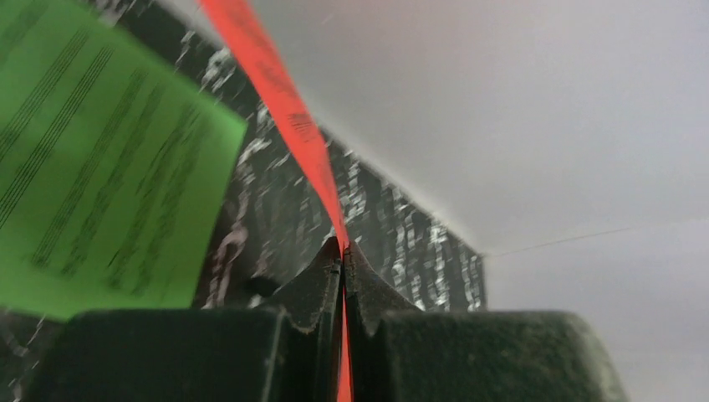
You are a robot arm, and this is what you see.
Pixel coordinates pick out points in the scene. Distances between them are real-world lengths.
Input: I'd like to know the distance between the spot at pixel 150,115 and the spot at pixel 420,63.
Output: 27.7 cm
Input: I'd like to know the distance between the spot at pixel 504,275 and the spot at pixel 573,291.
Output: 14.6 cm
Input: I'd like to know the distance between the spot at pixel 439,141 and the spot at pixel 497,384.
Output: 51.3 cm
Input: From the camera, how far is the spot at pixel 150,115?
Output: 28.6 cm
